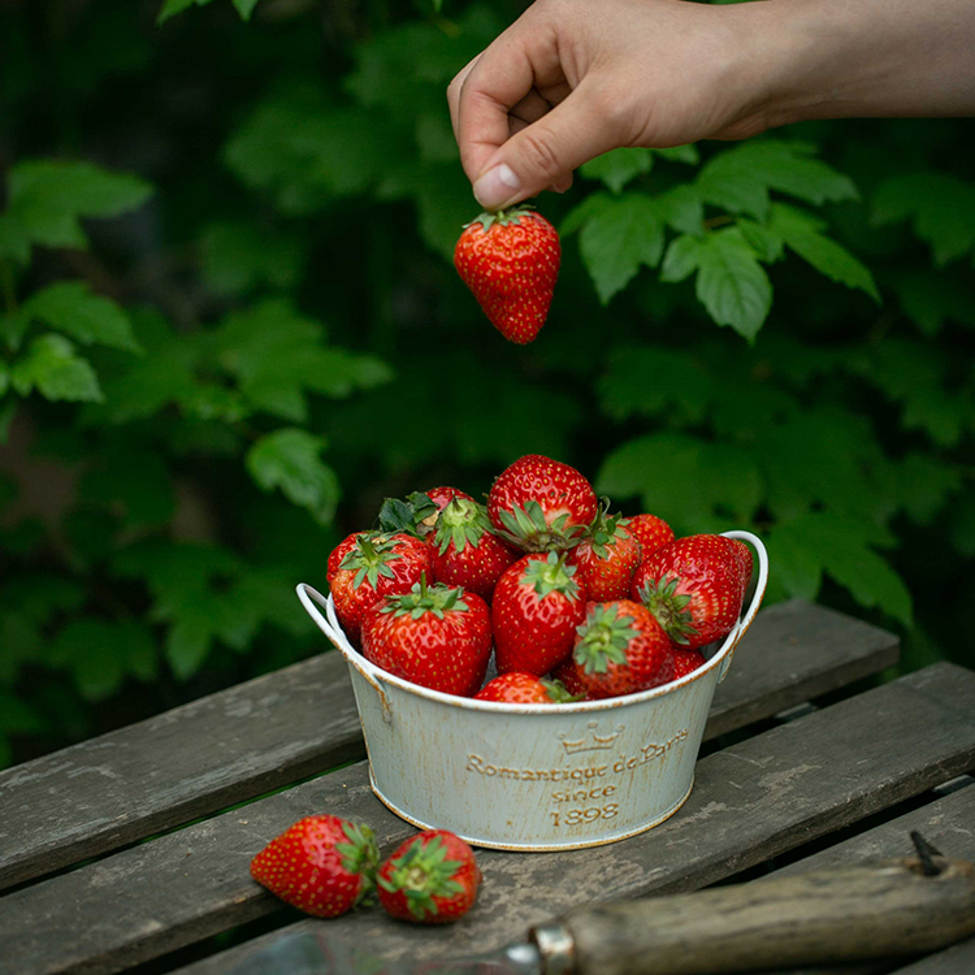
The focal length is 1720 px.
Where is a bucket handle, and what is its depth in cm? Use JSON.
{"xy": [754, 596], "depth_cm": 65.5}
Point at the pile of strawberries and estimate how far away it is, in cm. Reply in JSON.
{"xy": [534, 592], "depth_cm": 62.0}
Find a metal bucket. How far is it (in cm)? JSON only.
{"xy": [536, 750], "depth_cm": 60.5}
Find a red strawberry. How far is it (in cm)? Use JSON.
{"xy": [511, 268], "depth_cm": 66.4}
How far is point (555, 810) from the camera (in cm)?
61.9
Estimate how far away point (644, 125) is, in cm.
68.4
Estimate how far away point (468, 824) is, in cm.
63.0
